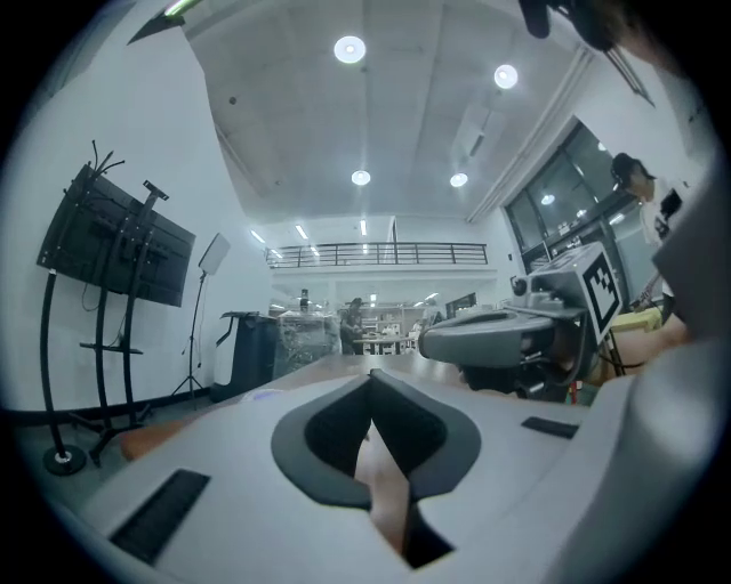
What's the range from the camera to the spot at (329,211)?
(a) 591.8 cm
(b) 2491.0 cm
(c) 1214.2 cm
a
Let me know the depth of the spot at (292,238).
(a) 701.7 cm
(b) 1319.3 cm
a
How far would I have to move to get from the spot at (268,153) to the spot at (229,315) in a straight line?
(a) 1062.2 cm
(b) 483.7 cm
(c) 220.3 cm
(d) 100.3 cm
b
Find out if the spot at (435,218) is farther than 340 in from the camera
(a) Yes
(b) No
b
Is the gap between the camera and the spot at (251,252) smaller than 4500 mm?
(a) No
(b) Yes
b
